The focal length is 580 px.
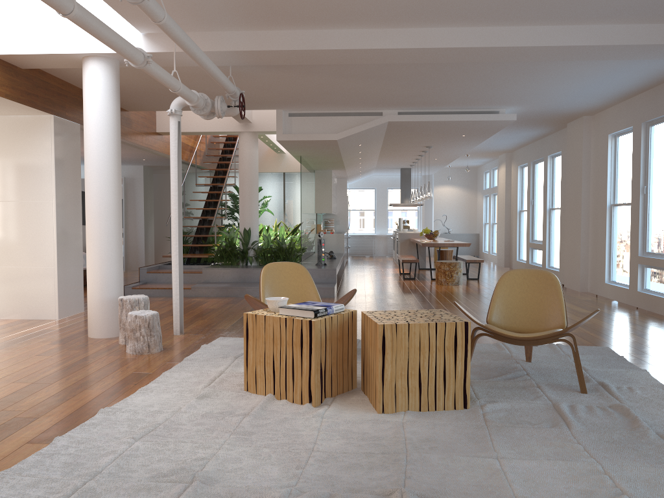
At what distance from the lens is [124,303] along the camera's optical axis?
513 centimetres

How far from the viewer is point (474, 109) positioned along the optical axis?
8257 millimetres

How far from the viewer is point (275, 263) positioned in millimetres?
5103

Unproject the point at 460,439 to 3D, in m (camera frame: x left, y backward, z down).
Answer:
(-0.64, -2.88, 0.96)

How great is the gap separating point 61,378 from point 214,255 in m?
5.71

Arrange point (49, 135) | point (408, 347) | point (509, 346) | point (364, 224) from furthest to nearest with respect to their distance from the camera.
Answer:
point (364, 224) → point (49, 135) → point (509, 346) → point (408, 347)

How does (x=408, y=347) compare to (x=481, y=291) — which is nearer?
(x=408, y=347)

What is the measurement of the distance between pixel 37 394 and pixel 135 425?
3.28ft

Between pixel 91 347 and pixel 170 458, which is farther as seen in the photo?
pixel 91 347

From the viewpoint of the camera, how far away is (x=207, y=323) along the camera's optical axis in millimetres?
6176

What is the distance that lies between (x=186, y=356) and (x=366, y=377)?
1.78 metres

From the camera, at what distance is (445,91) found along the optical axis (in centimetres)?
714

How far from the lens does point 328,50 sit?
202 inches

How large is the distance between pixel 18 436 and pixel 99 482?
86 centimetres

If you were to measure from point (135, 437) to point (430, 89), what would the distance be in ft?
18.0

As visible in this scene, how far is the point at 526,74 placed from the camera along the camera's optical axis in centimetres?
629

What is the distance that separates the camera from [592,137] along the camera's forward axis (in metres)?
8.77

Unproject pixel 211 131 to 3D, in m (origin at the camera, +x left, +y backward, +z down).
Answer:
(1.99, -9.47, -1.94)

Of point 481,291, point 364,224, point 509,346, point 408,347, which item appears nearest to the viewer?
point 408,347

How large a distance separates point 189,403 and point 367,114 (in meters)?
5.92

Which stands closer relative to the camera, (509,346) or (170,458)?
(170,458)

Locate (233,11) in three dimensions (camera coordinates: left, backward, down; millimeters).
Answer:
(800, -4653, -1923)

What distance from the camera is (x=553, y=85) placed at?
684cm
